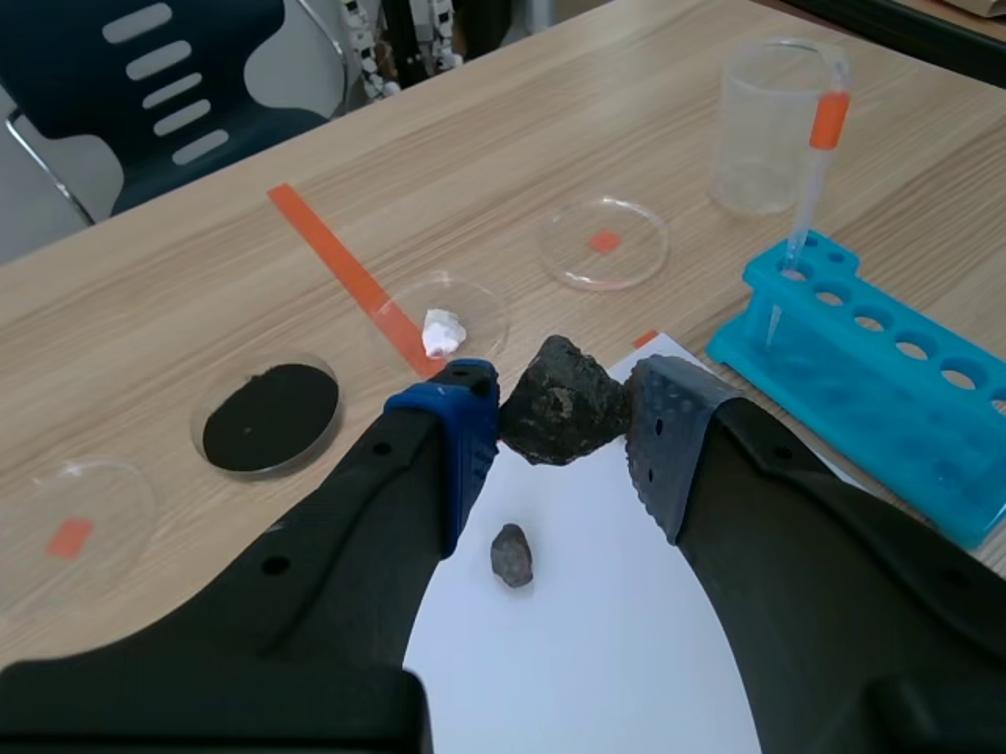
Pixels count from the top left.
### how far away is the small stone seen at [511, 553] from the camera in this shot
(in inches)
11.3in.

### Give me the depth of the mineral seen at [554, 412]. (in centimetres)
13.8cm.

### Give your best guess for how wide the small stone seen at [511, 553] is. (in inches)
0.8in.

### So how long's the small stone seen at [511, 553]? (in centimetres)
3.0cm.

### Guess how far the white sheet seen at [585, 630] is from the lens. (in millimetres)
281mm.

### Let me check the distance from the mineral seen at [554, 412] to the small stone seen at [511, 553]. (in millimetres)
165mm.

